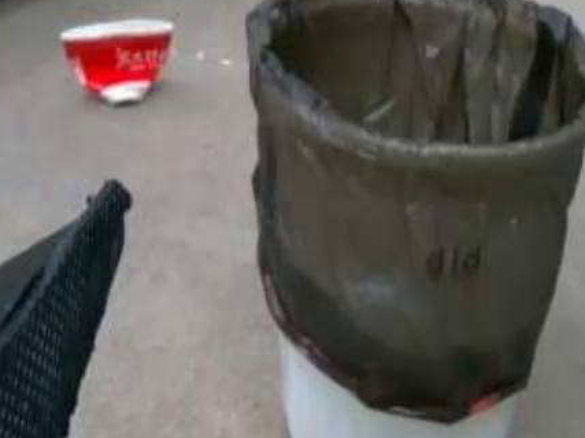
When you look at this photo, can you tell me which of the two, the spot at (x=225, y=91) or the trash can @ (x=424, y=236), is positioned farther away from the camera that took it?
The spot at (x=225, y=91).
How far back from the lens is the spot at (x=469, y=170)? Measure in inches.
14.1 in.
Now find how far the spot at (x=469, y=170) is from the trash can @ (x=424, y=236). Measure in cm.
My estimate is 4.1 cm.
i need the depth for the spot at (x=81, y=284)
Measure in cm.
I'd estimate 9.9 cm.
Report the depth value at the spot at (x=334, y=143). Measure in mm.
Estimated at 376 mm.
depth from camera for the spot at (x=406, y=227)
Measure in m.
0.381 m or so.
